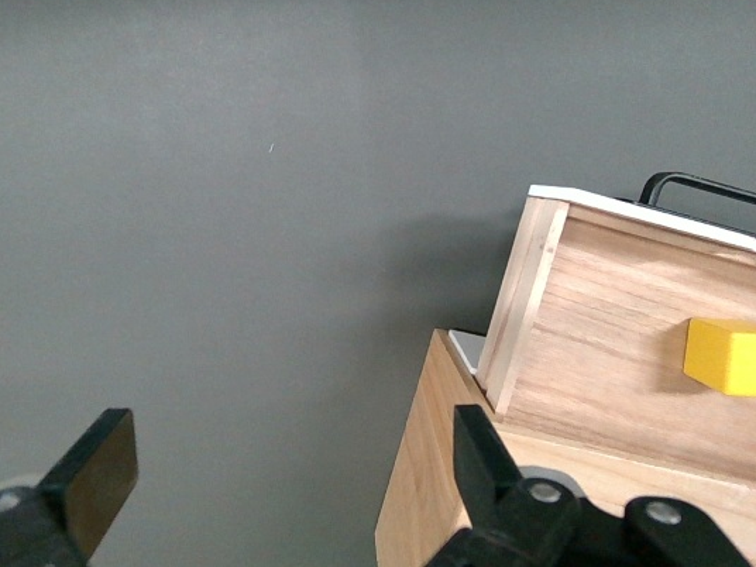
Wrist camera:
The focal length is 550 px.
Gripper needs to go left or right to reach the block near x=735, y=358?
That's right.

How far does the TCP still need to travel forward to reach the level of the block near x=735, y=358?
About 22.7cm.

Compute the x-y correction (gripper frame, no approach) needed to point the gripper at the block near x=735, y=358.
Shift 30.4cm right and 4.7cm down.

